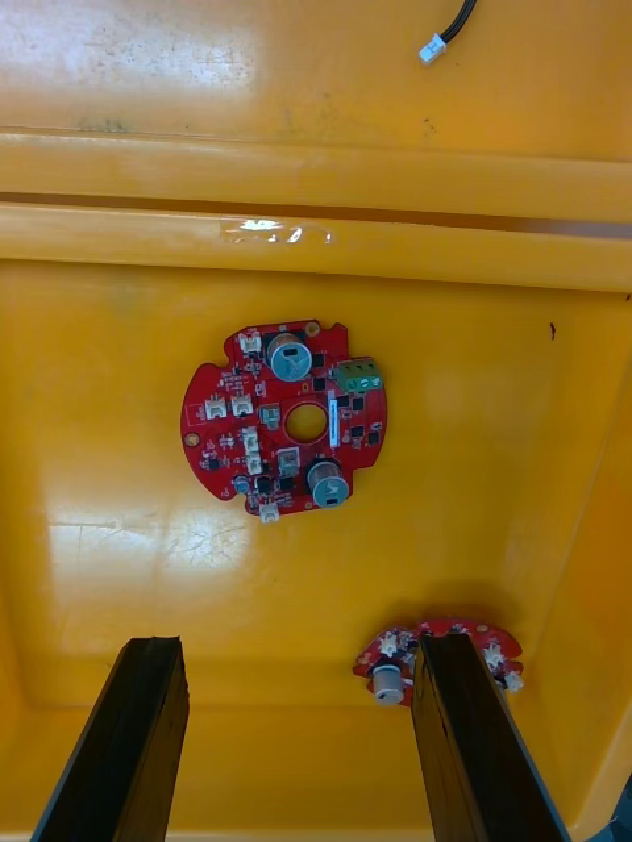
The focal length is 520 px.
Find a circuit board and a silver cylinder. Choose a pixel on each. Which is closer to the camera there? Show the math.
Circuit board: at (236, 428), depth ≈ 22.4 cm
Silver cylinder: at (289, 358), depth ≈ 19.8 cm
Compare the depths: 19.8 < 22.4
Closer to the camera: silver cylinder
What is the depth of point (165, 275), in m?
0.210
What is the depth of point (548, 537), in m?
0.270
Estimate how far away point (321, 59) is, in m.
0.182
